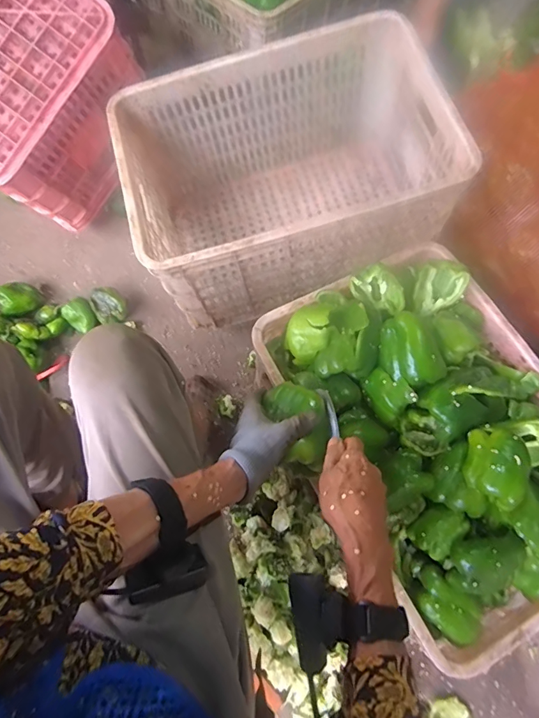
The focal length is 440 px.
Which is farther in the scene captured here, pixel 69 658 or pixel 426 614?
pixel 426 614

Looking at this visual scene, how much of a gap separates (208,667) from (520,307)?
2.754ft

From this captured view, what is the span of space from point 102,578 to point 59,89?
749 mm

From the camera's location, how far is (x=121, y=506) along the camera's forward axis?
1.167ft

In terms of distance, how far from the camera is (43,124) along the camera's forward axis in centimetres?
71.5

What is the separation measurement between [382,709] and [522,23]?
179.9cm

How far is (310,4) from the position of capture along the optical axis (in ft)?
3.388

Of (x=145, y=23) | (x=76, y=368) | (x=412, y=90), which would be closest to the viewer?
(x=76, y=368)

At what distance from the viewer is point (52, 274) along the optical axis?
103.3 centimetres

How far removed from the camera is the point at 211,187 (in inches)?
39.24

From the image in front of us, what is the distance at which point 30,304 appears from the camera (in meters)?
0.972

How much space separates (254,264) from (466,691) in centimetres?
84.7

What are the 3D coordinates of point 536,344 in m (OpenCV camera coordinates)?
(0.621, -0.033, 1.026)

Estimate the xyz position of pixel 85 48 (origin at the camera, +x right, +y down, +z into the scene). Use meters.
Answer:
(-0.297, -0.503, 0.698)

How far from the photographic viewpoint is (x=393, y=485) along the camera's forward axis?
56.2 centimetres

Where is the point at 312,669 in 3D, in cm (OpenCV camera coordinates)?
(3.4, 24.6, 35.0)

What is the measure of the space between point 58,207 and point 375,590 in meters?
0.912

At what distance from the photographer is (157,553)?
0.380 m

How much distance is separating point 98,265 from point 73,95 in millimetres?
385

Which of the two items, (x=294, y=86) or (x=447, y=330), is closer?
(x=447, y=330)

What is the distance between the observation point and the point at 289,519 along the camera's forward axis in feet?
2.622

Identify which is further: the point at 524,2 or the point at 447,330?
the point at 524,2

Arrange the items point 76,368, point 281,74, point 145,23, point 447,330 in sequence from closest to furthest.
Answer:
point 76,368 → point 447,330 → point 281,74 → point 145,23
